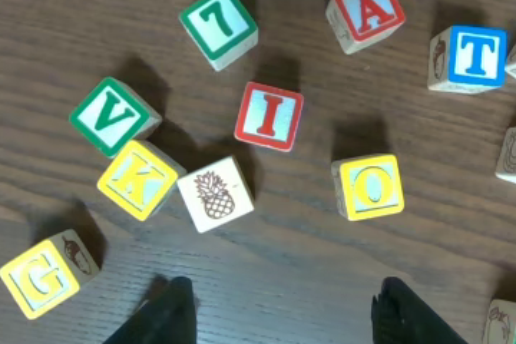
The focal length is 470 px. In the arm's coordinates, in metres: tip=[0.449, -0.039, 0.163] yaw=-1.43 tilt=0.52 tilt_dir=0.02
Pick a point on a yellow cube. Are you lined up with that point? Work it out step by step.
Yellow cube: at (142, 174)
Going straight down, the gripper lands at: (258, 216)
Gap right in the image: about -0.058 m
Gap up in the image: about 0.023 m
Image right, in the arm's axes = (cos(yaw), sin(yaw)) = (cos(-1.43), sin(-1.43)) = (0.140, -0.990)
Image up, in the arm's axes = (-sin(yaw), cos(yaw)) = (0.990, 0.140)
Move = gap right * image right + gap up * image up = -0.058 * (0.140, -0.990) + 0.023 * (0.990, 0.140) = (0.015, 0.061) m
Goal = tip + move = (0.449, -0.039) + (0.015, 0.061) = (0.464, 0.022) m
Length of the move = sqrt(0.015^2 + 0.061^2) = 0.063 m
Lined up (within 0.02 m)? 0.063 >= 0.02, so no
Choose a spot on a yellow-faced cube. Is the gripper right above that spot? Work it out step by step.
Yellow-faced cube: at (53, 268)
Going straight down, the gripper lands at: (258, 216)
Gap right in the image: about -0.101 m
Gap up in the image: about -0.023 m
Image right, in the arm's axes = (cos(yaw), sin(yaw)) = (cos(-1.43), sin(-1.43)) = (0.140, -0.990)
Image up, in the arm's axes = (-sin(yaw), cos(yaw)) = (0.990, 0.140)
Move = gap right * image right + gap up * image up = -0.101 * (0.140, -0.990) + (-0.023) * (0.990, 0.140) = (-0.037, 0.097) m
Goal = tip + move = (0.449, -0.039) + (-0.037, 0.097) = (0.412, 0.058) m
Length of the move = sqrt((-0.037)^2 + 0.097^2) = 0.104 m
Lined up (within 0.02 m)? 0.104 >= 0.02, so no
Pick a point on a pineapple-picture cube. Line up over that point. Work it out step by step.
Pineapple-picture cube: at (212, 188)
Going straight down, the gripper lands at: (258, 216)
Gap right in the image: about -0.023 m
Gap up in the image: about 0.016 m
Image right, in the arm's axes = (cos(yaw), sin(yaw)) = (cos(-1.43), sin(-1.43)) = (0.140, -0.990)
Image up, in the arm's axes = (-sin(yaw), cos(yaw)) = (0.990, 0.140)
Move = gap right * image right + gap up * image up = -0.023 * (0.140, -0.990) + 0.016 * (0.990, 0.140) = (0.013, 0.025) m
Goal = tip + move = (0.449, -0.039) + (0.013, 0.025) = (0.462, -0.014) m
Length of the move = sqrt(0.013^2 + 0.025^2) = 0.028 m
Lined up before the move (within 0.02 m)? 0.028 >= 0.02, so no
